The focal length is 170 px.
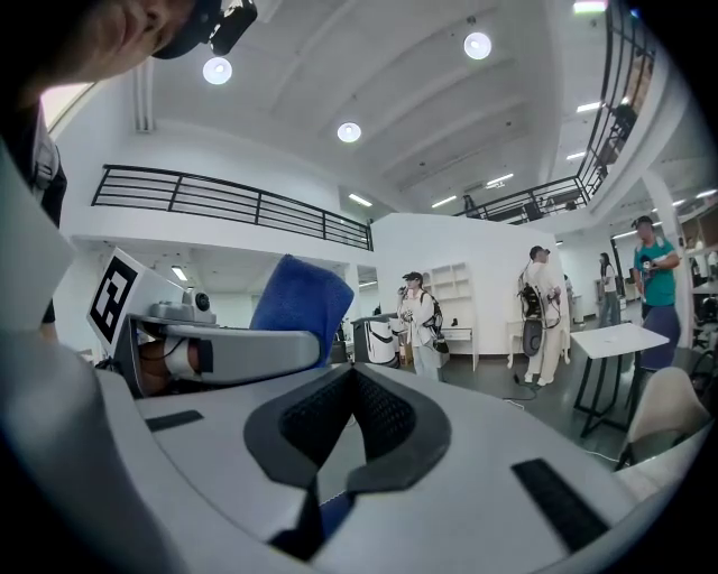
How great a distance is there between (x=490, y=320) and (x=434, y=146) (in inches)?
225.52

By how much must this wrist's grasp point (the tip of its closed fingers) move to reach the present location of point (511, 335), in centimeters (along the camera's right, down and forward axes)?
(256.3, 82.9, 204.7)

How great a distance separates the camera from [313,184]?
160.77 inches

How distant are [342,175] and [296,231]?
8.552 ft

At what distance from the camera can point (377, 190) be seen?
5.795 meters

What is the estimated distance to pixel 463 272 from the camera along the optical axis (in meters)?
3.027

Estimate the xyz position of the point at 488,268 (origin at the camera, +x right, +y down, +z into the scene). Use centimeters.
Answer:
(251.3, -26.7, 273.6)

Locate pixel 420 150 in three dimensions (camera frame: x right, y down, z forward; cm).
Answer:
(220.9, -456.7, 478.5)

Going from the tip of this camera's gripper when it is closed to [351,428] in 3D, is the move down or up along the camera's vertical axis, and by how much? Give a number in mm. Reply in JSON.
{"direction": "down", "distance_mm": 1560}

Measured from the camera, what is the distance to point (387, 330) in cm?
319.1

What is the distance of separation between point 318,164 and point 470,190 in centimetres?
653.1

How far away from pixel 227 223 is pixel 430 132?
6.162 metres

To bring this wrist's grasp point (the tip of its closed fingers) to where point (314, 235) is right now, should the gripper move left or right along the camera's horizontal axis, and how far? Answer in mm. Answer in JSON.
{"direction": "left", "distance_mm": 970}

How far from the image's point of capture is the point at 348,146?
4701 mm

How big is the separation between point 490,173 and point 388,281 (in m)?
6.526

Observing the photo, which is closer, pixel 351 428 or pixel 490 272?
pixel 351 428

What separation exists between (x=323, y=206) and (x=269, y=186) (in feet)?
4.885

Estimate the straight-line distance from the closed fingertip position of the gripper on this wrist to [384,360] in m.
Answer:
3.271

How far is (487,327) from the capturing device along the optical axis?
2.667 m

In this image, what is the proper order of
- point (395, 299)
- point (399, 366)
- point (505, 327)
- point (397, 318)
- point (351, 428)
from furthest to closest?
point (395, 299) > point (397, 318) > point (399, 366) > point (505, 327) > point (351, 428)

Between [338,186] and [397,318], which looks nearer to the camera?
[397,318]

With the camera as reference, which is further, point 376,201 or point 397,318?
point 376,201

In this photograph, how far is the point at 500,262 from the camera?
8.468 ft

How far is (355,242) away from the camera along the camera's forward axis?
504.3cm

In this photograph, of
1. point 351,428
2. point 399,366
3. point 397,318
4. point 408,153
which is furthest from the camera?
point 408,153

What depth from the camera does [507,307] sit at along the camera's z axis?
8.043 ft

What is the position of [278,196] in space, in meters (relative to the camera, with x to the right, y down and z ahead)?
(-1.629, -1.807, 3.161)
